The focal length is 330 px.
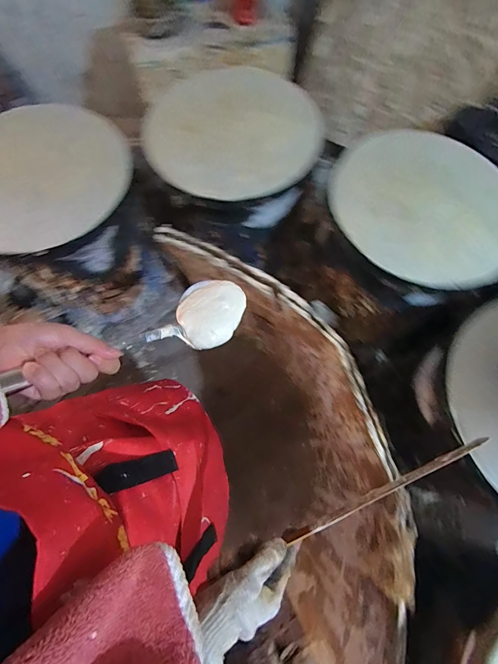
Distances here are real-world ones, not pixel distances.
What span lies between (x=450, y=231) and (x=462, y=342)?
0.763 ft

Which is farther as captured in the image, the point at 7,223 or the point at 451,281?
the point at 7,223

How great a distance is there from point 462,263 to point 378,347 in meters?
0.52

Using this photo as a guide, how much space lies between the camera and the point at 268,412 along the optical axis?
1.44m

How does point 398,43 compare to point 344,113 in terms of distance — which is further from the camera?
point 344,113

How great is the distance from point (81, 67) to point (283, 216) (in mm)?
1287

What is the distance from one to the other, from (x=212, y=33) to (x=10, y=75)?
106.9 centimetres

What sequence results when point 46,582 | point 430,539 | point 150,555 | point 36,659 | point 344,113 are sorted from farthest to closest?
point 344,113, point 430,539, point 150,555, point 46,582, point 36,659

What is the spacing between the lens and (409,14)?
3.355 feet

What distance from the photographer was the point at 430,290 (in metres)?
0.64

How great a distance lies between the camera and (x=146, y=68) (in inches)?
34.74

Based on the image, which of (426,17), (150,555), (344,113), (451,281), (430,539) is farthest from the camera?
(344,113)

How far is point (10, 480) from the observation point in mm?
223

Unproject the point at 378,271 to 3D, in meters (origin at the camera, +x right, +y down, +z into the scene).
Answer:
(0.258, -0.120, 0.653)

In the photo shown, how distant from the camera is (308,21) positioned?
138.4 cm

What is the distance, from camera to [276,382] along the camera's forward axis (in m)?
1.44

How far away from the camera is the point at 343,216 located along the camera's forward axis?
25.80 inches

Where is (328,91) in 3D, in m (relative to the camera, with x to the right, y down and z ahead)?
(0.299, -0.906, 1.234)

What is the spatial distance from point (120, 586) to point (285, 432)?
1.24 meters

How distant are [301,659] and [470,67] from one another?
1844mm

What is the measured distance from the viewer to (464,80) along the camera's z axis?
1052mm

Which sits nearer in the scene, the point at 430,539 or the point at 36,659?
the point at 36,659

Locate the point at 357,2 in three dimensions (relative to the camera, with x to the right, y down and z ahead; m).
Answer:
(0.348, -1.053, 1.047)
